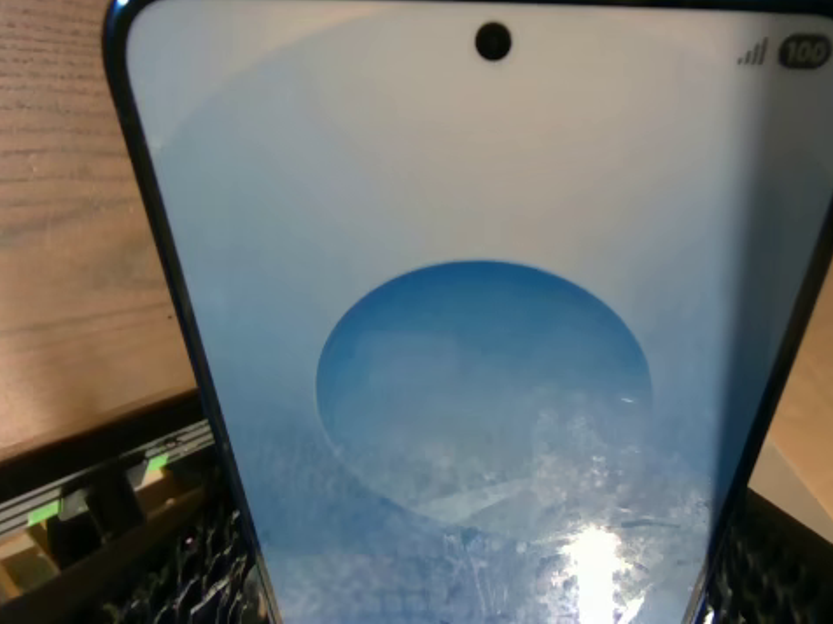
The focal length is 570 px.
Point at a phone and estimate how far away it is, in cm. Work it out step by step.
Position in the image: (499, 196)
Endpoints: (179, 309), (809, 309)
Size in the image = 809 - 179 = 630 px
Actual size ≈ 7.8 cm
Distance = focal length · actual size / size in the image = 570 · 7.8 / 630 = 7.1 cm
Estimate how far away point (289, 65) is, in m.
0.06
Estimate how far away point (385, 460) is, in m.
0.08
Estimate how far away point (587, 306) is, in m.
0.07
